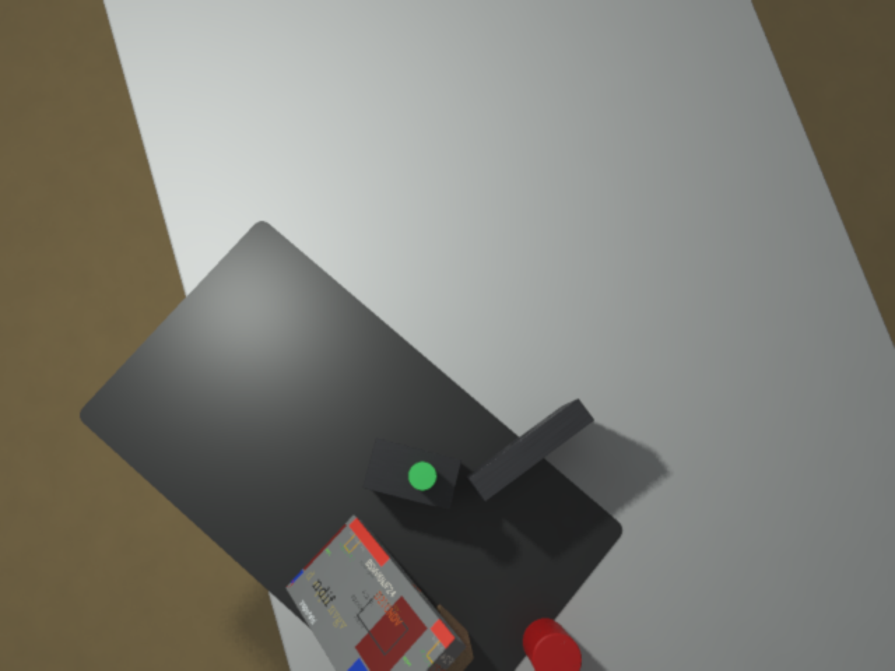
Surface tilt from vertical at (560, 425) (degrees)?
89°
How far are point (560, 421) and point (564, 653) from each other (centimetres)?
20.3 cm
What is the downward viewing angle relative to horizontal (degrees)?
81°
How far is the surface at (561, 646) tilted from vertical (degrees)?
90°
